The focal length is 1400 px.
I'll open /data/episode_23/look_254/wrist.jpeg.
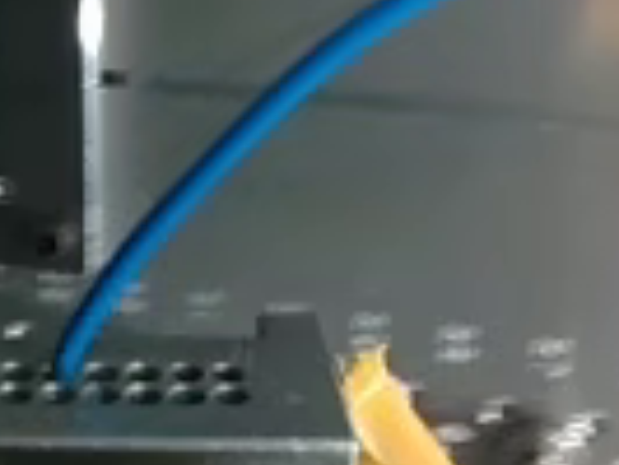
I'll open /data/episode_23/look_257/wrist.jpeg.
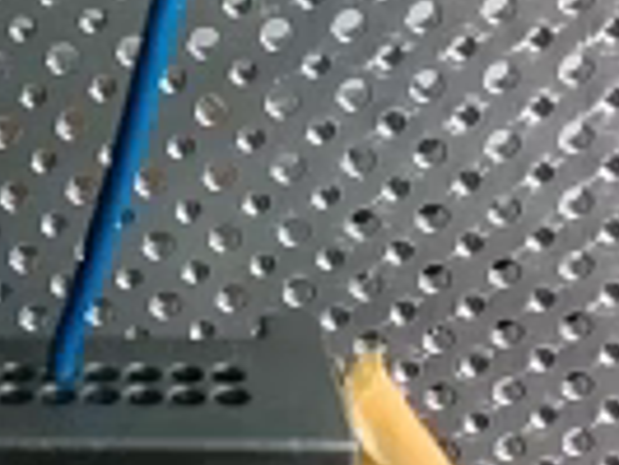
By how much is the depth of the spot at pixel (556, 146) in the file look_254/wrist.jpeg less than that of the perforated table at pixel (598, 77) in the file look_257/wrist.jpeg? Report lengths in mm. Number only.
90

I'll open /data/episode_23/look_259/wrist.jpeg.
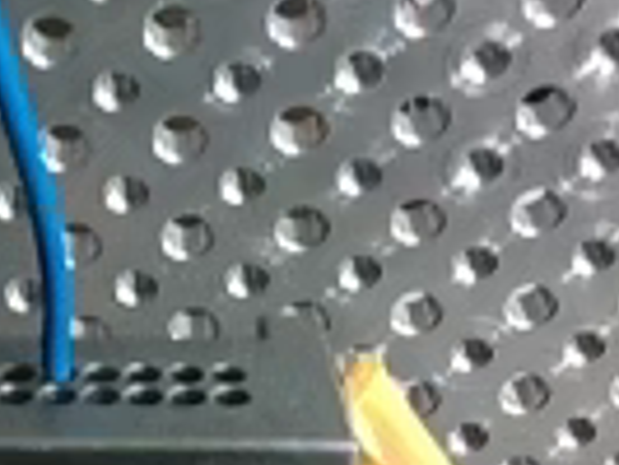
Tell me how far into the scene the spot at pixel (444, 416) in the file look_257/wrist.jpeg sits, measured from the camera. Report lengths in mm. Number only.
447

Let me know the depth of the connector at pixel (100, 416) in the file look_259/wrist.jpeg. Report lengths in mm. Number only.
124

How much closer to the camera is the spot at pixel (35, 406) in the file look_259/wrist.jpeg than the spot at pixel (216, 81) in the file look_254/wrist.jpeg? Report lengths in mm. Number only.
204

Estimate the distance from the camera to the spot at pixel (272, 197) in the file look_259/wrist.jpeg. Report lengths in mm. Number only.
244

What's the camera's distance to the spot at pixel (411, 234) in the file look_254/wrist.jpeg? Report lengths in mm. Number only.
328

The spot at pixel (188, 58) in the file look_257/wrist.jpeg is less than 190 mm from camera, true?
Nope

